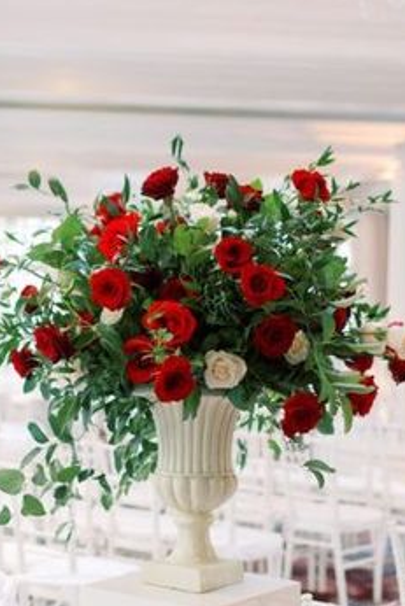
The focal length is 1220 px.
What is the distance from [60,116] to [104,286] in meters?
7.48

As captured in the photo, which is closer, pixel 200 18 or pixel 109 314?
pixel 109 314

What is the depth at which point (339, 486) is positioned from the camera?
24.5 feet

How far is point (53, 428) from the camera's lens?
233cm

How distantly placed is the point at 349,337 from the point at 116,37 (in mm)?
5242

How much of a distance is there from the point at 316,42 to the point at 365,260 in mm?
7814

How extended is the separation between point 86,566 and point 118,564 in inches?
6.4

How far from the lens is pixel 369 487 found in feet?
23.0

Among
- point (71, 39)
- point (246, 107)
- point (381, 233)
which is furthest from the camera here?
point (381, 233)

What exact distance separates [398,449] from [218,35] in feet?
10.3

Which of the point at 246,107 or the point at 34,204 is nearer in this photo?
the point at 246,107

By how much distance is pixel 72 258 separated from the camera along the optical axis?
236cm

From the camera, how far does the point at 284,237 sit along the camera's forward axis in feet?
7.69

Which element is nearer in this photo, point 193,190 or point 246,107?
point 193,190

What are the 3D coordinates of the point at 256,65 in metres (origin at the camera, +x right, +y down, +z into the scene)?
(0.36, -1.59, 8.19)

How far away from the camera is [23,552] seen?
198 inches

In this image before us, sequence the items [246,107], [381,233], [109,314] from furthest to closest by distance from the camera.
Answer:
[381,233] → [246,107] → [109,314]

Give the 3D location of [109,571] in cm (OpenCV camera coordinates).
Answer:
(-39, 113, 511)

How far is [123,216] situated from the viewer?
234 centimetres

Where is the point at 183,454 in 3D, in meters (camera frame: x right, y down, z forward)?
(-0.04, 0.30, 2.39)

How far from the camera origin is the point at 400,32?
24.8 ft

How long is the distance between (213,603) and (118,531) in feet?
12.3

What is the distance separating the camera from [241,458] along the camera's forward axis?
2.52 metres
